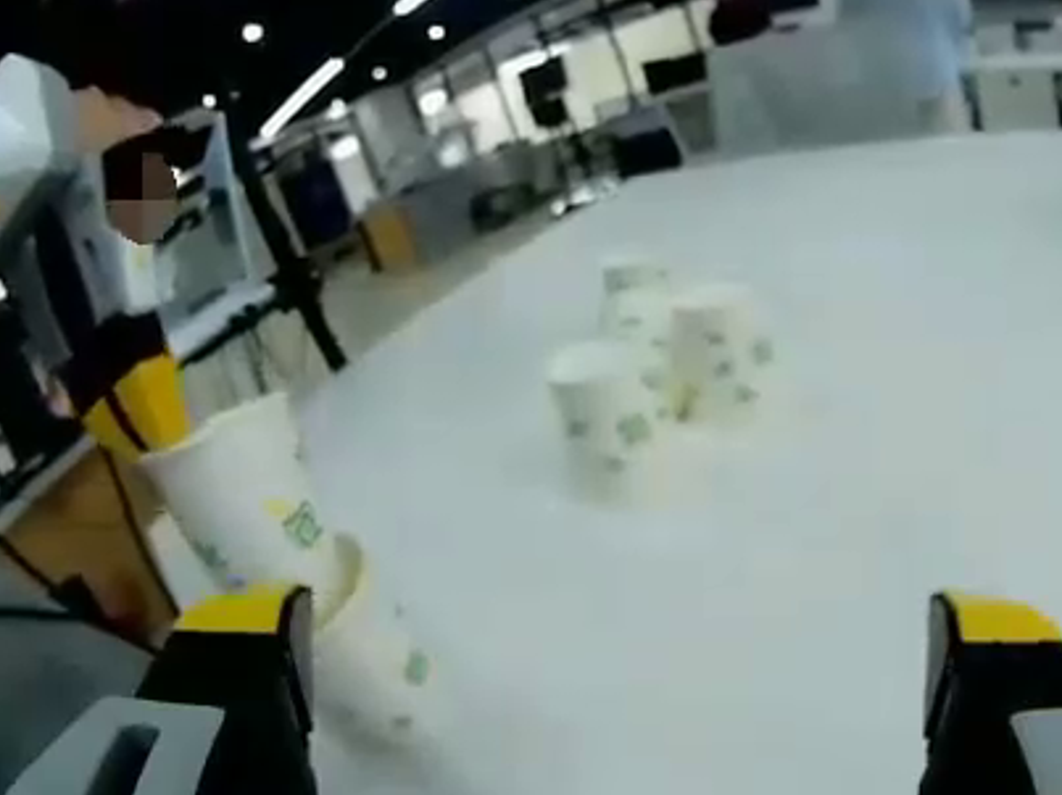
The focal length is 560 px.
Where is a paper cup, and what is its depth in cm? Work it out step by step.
Position in the image: (723, 348)
Edges: (723, 285), (723, 419)
Size in pixels = 419 − 285 = 134 px
Physical size ≈ 8.2 cm
Depth = focal length × physical size ÷ size in pixels = 560 × 8.2 ÷ 134 = 34.3 cm
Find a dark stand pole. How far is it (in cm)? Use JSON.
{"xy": [296, 277], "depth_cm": 75.7}
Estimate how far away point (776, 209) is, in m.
0.732
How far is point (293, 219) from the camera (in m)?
4.934
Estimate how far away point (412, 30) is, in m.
4.812
